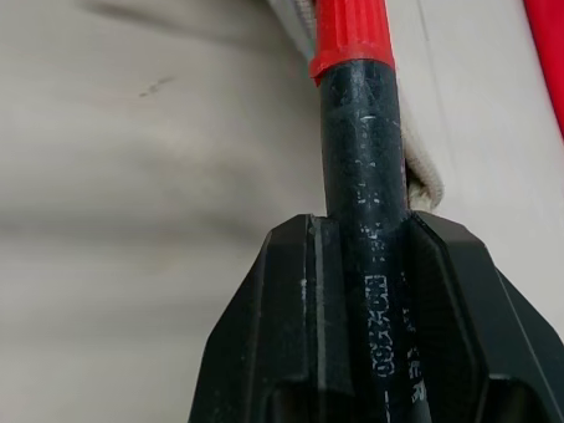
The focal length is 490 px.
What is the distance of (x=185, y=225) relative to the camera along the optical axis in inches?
7.40

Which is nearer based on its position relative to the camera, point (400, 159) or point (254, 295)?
point (254, 295)

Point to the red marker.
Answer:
[353, 116]

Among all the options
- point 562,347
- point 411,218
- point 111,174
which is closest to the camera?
point 562,347

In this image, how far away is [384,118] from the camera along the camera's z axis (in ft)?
0.314

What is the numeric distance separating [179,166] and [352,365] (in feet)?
0.427

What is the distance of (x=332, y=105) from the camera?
98mm

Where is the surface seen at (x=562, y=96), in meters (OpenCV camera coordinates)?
(0.243, -0.099, 0.403)

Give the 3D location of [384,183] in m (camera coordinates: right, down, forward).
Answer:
(0.019, -0.005, 0.091)

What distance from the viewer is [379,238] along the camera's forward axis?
0.283 feet

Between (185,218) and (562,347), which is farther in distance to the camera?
(185,218)

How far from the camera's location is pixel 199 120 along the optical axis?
199 mm

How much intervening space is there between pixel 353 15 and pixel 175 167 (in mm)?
109

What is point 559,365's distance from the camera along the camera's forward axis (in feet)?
0.198

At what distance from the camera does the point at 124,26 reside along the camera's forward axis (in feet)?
0.618

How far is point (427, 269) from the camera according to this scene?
0.251 ft

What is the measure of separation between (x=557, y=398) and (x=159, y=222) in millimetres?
148
